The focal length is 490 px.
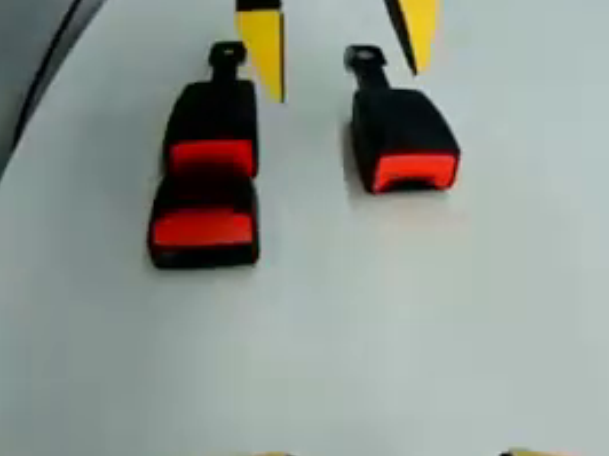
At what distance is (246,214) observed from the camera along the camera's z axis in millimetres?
214

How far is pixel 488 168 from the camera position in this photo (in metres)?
0.28

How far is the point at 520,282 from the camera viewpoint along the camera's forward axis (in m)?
0.22

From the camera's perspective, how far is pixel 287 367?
0.20 meters

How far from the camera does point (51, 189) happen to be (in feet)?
0.85

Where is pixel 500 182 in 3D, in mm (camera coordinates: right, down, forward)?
(115, -28, 270)

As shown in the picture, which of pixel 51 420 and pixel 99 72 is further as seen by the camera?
pixel 99 72

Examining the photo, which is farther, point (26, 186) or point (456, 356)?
point (26, 186)

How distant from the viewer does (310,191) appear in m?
0.26

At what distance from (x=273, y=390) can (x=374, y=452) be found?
0.05 metres

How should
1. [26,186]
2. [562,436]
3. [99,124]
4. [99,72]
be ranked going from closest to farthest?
[562,436] → [26,186] → [99,124] → [99,72]

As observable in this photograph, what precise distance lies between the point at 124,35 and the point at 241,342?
0.31 meters

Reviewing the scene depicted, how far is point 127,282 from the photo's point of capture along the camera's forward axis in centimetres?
22.1

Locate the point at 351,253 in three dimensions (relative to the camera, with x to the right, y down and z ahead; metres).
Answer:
(0.023, 0.012, 0.234)

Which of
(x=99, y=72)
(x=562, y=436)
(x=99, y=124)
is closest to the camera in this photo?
(x=562, y=436)

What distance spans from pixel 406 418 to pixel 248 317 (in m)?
0.08

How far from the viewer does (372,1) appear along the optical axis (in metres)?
0.43

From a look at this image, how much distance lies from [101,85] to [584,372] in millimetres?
357

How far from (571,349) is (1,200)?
325mm

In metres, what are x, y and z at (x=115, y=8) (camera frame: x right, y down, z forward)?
(-0.193, -0.214, 0.419)

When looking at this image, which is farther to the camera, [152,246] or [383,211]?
[383,211]

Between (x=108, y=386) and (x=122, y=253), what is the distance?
0.07m

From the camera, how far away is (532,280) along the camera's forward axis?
22.4cm
